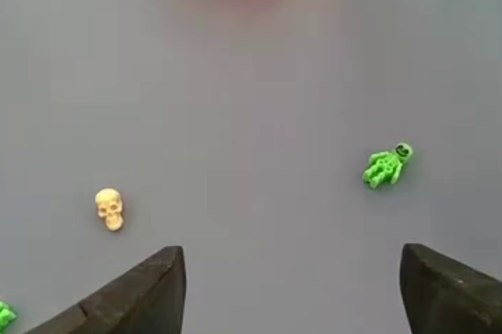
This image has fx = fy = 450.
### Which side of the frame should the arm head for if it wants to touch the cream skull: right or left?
left

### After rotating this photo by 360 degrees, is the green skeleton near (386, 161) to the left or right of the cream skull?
right

